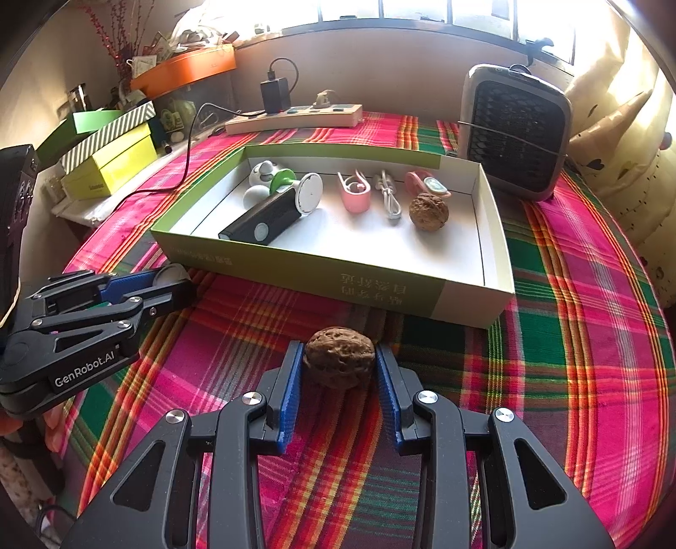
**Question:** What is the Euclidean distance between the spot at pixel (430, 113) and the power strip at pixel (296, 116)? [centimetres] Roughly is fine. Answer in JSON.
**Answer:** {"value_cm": 28}

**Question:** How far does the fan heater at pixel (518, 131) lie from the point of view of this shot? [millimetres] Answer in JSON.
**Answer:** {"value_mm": 166}

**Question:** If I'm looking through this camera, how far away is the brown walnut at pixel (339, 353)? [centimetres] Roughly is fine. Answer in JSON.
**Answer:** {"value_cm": 10}

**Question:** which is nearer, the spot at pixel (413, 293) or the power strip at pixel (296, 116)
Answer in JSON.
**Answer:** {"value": "spot at pixel (413, 293)"}

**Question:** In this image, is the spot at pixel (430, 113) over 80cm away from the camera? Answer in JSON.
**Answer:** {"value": false}

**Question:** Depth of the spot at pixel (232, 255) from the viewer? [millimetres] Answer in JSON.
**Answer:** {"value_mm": 146}

